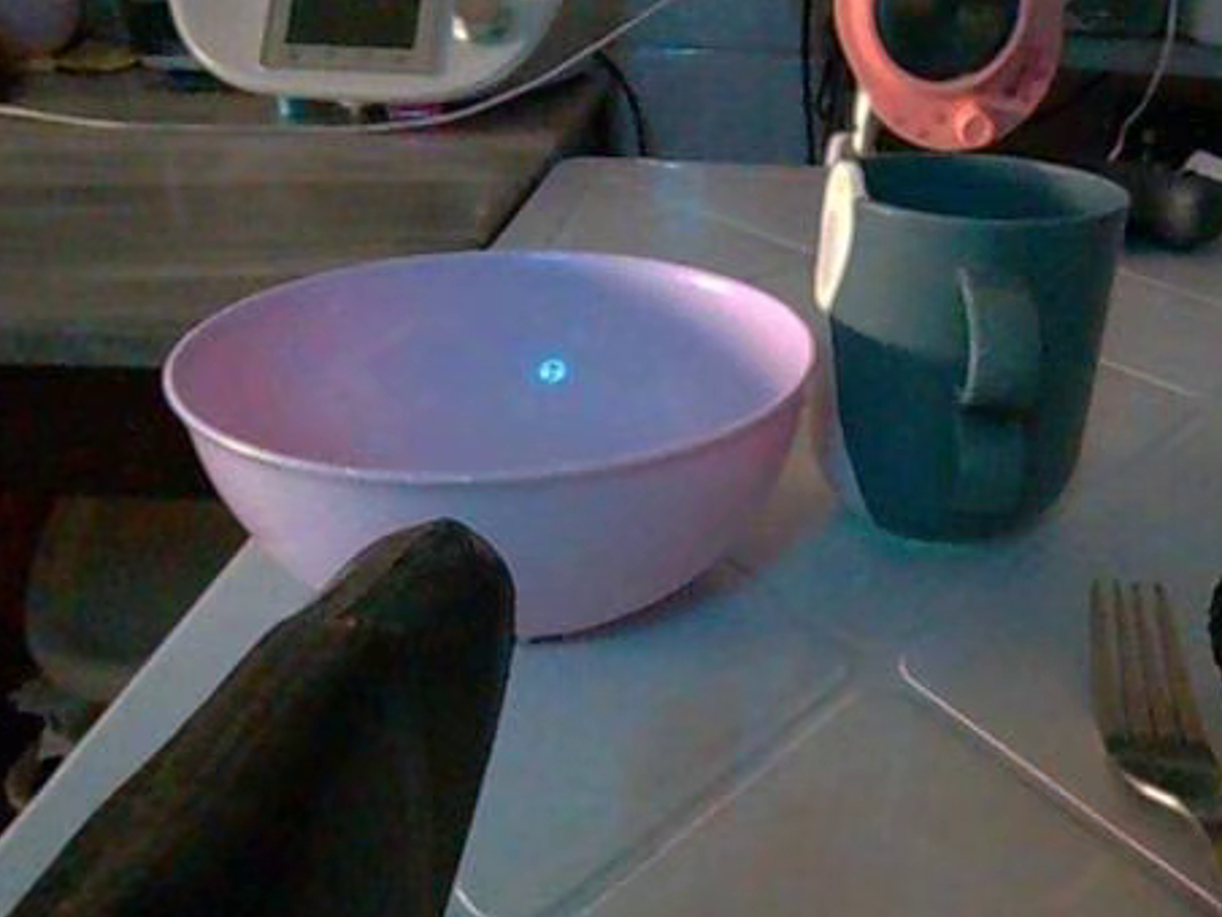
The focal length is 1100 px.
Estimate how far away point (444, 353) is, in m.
0.302
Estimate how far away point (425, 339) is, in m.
0.300
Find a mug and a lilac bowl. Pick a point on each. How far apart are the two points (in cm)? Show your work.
Mug: at (961, 266), depth ≈ 25.3 cm
Lilac bowl: at (590, 407), depth ≈ 30.8 cm
Gap across the image ≈ 9.9 cm
Depth gap = 30.8 - 25.3 = 5.5 cm
Total distance = √(gap across the image² + depth gap²) = √(9.9² + 5.5²) = 11.3 cm
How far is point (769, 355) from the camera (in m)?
0.278
